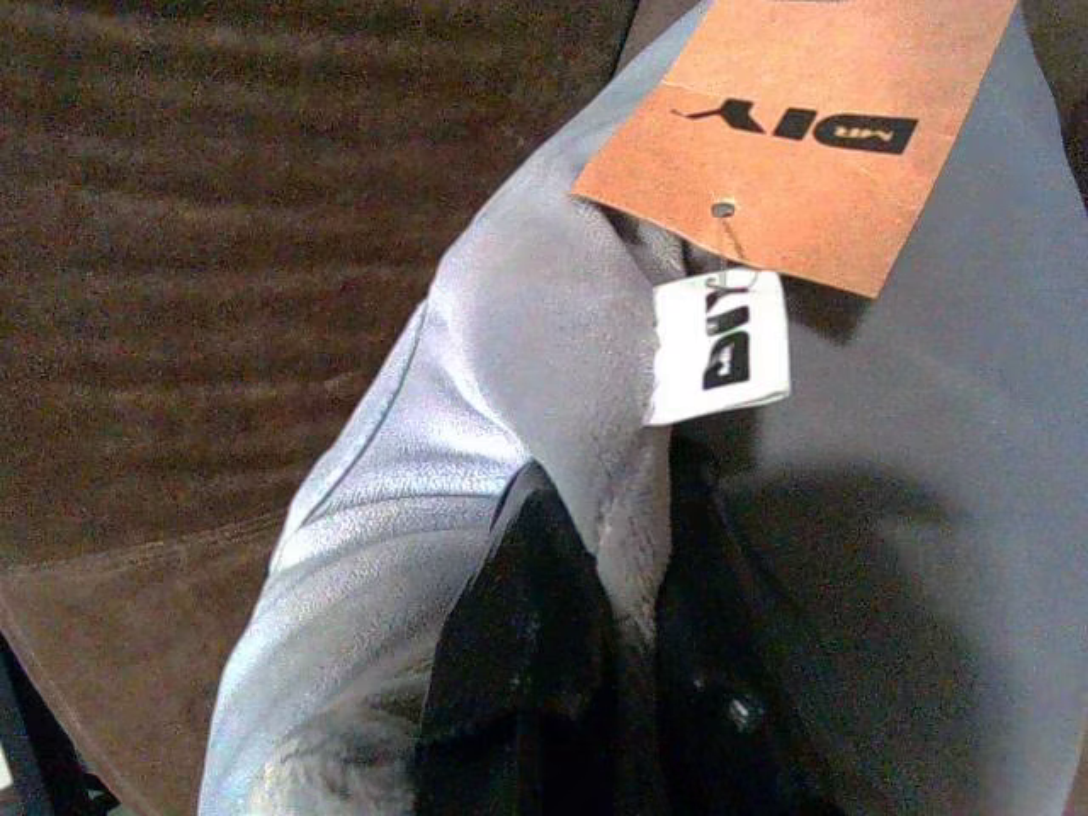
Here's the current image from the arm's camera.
width of the small white tag @ column 723, row 335?
Answer: 1.5 centimeters.
Need to know the nearer one: the orange cardboard tag @ column 810, row 114 or the small white tag @ column 723, row 335.
Answer: The small white tag.
